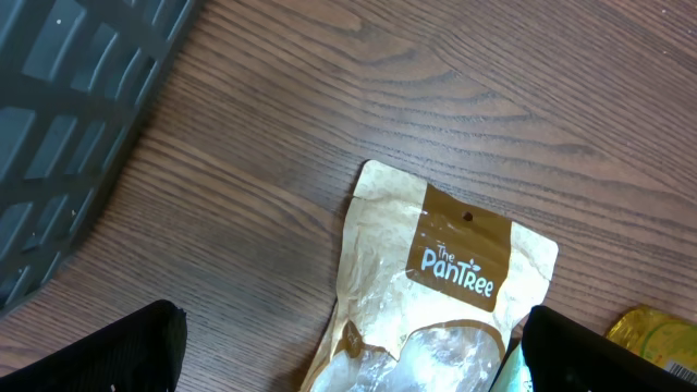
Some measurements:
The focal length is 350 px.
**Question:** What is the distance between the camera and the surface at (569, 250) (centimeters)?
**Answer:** 25.6 cm

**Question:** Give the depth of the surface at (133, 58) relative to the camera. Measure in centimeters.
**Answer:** 17.2 cm

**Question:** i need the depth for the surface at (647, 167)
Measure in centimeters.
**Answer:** 25.6 cm

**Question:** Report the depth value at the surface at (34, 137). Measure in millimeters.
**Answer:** 134 mm

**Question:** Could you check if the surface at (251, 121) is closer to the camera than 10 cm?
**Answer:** no

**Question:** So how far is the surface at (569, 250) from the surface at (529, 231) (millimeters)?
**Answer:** 35 mm

